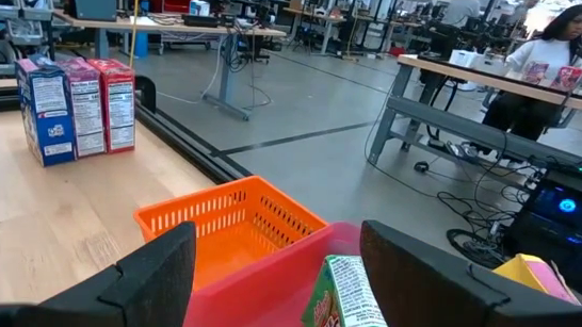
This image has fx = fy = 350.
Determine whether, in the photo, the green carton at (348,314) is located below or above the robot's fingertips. Below
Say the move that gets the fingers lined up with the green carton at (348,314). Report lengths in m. Right by 0.053 m; down by 0.098 m
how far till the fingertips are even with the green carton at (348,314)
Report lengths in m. 0.071 m
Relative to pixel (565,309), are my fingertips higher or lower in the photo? Higher
